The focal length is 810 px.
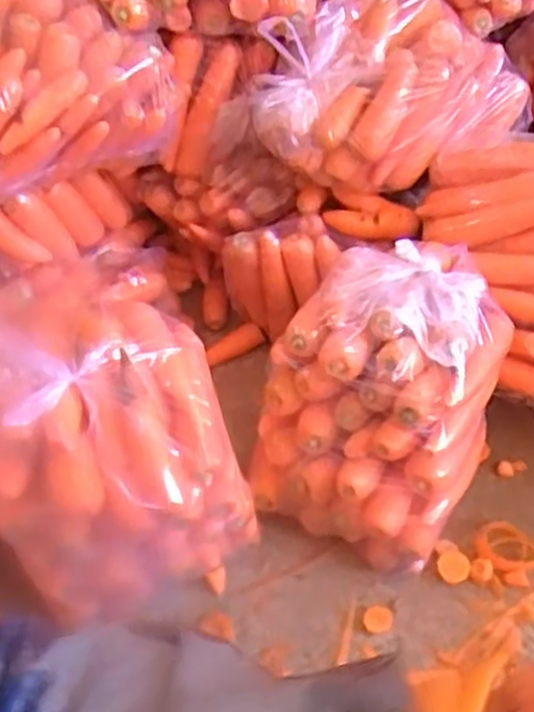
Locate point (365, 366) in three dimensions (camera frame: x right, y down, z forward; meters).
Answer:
(0.106, 0.011, 0.851)

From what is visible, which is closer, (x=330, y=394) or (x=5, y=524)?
(x=5, y=524)

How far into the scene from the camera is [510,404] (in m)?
1.057

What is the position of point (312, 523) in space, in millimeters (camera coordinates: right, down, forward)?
(56, 197, 964)

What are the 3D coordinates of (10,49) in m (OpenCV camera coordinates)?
(-0.304, -0.369, 1.003)

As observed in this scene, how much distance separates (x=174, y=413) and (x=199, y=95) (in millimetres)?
533

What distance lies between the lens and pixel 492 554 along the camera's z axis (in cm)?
96.0

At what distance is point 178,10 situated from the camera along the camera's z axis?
101.7 cm

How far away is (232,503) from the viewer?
33.69 inches

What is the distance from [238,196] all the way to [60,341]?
0.511 metres

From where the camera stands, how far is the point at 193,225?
1.279 metres

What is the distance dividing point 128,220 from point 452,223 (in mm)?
591

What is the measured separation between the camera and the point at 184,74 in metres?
1.101

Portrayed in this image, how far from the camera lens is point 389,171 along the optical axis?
41.10 inches

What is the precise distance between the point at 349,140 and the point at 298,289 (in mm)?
245

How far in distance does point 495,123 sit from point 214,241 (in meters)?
0.474

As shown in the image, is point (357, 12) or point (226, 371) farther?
point (226, 371)

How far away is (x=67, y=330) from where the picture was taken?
0.818 meters

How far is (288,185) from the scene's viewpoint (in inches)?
48.10

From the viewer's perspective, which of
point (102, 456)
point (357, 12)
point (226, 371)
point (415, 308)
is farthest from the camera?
point (226, 371)

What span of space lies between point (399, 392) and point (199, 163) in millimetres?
525

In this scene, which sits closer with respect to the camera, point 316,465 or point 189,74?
point 316,465

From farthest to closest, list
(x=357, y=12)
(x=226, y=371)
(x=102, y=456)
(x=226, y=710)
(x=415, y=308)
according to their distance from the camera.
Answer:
1. (x=226, y=371)
2. (x=357, y=12)
3. (x=415, y=308)
4. (x=102, y=456)
5. (x=226, y=710)
